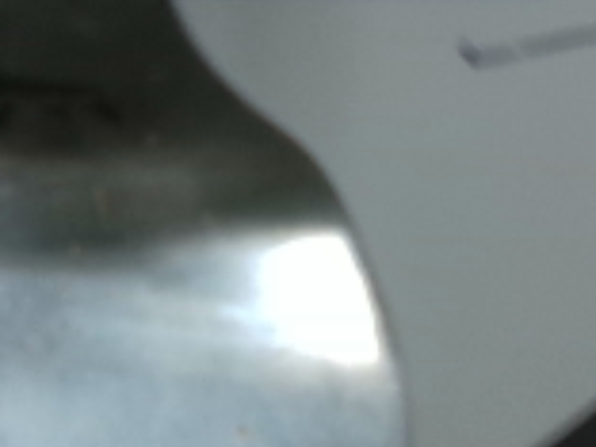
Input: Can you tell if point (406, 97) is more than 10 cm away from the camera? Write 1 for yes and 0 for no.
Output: 1
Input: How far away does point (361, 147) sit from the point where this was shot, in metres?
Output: 0.21 m from the camera.
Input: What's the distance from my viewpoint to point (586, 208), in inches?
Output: The camera is 9 in from point (586, 208).
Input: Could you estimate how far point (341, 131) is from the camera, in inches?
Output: The camera is 8 in from point (341, 131).
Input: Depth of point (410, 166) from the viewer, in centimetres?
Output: Estimated at 21 cm.
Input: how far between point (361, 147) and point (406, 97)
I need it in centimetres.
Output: Around 1 cm, point to point.
